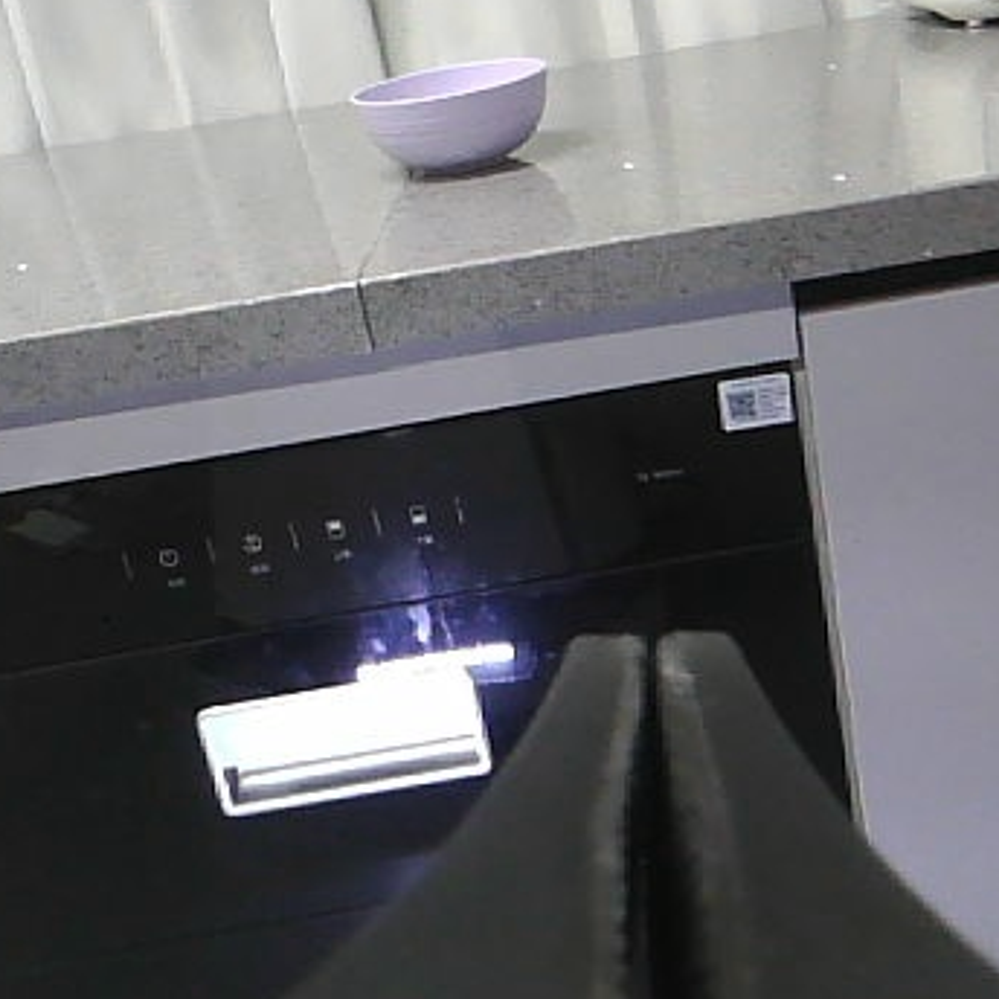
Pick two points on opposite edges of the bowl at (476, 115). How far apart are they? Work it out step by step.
True span ≈ 11.2 cm
Edge pixels: (371, 130), (541, 106)
Span in pixels = √((541 - 371)² + (130 - 106)²) = 172 px
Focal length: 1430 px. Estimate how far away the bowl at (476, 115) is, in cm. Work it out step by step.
Distance from the camera = focal length · true span / span in pixels = 1430 · 11.2 / 172 = 93.1 cm
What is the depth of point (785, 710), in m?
0.874
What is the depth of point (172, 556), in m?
0.815
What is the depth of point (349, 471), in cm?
80.2
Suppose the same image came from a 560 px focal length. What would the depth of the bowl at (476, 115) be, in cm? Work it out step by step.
Distance from the camera = focal length · true span / span in pixels = 560 · 11.2 / 172 = 36.5 cm
